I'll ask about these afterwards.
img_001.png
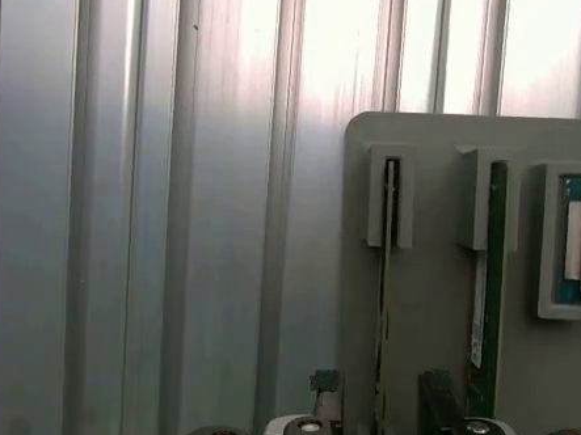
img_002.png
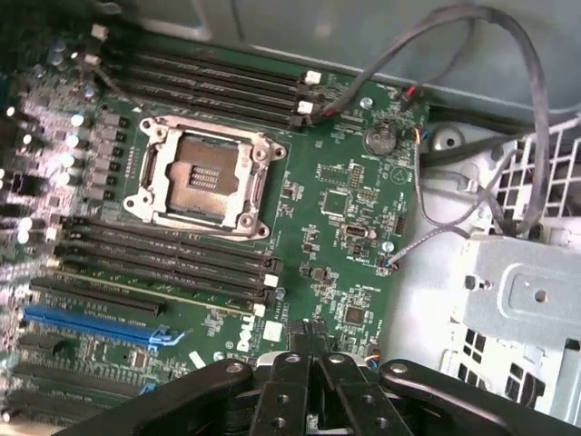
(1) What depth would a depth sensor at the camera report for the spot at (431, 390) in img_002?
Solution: Somewhere near 91 mm.
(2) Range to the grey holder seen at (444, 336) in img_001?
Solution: Roughly 196 mm from the viewpoint.
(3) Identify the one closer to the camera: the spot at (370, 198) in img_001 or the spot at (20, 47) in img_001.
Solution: The spot at (370, 198) in img_001, by the look of it.
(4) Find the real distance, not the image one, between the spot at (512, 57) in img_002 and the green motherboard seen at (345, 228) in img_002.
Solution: That's roughly 137 mm.
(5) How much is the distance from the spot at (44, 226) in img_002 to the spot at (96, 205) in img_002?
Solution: Estimated: 41 mm.
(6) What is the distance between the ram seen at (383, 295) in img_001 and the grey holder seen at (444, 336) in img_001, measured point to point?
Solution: Close to 30 mm.
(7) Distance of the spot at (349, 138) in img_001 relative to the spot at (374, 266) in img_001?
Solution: 51 mm
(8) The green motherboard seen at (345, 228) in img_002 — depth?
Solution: I'd say 249 mm.
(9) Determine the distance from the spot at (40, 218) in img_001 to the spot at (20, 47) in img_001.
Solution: About 69 mm apart.
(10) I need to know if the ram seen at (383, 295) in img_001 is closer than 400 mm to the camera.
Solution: yes
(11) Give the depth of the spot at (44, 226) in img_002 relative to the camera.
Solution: Its depth is about 253 mm.
